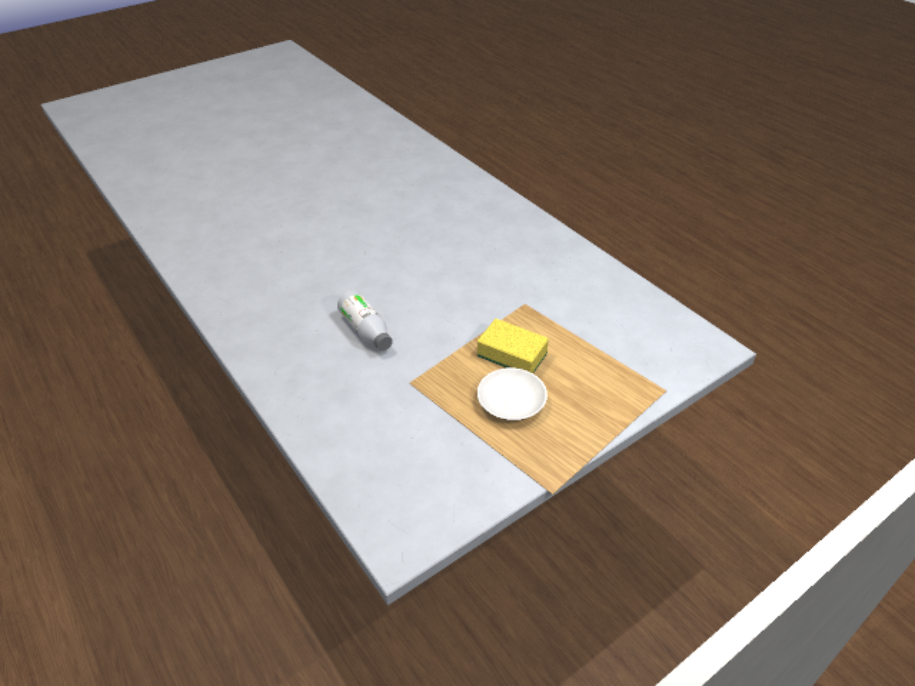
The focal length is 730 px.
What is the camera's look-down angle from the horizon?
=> approx. 43 deg
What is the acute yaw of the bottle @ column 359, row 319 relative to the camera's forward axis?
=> approx. 33 deg
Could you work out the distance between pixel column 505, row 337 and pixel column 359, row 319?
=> approx. 258 millimeters
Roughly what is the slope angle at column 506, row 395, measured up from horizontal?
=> approx. 0 deg
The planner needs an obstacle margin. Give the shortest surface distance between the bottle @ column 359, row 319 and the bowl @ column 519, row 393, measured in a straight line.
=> approx. 179 millimeters
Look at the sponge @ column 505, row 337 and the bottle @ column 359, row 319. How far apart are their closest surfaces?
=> approx. 147 millimeters
